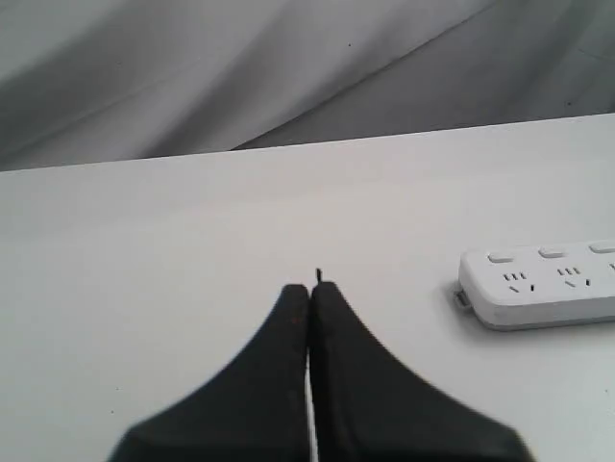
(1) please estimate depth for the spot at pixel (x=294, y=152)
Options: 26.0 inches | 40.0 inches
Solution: 26.0 inches
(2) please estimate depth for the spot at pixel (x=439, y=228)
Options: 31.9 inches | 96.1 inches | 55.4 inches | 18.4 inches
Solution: 18.4 inches
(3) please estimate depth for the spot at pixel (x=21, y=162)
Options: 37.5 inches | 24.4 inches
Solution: 37.5 inches
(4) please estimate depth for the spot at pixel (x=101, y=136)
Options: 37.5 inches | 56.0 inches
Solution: 37.5 inches
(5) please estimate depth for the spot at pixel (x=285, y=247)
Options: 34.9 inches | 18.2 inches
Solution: 18.2 inches
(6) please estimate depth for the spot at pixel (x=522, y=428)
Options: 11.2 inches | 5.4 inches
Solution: 11.2 inches
